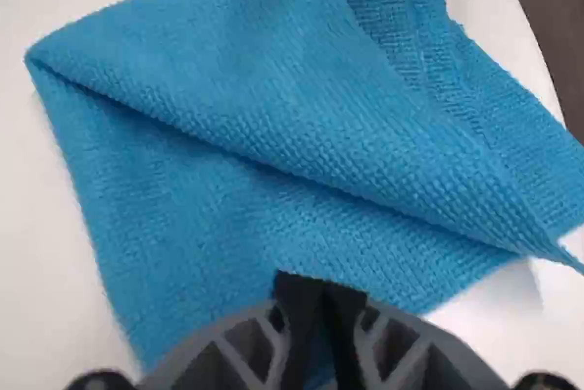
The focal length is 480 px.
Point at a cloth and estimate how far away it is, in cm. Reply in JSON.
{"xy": [254, 119], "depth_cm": 13.0}
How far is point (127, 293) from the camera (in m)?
0.119
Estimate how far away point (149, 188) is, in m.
0.137
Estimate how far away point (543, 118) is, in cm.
15.2
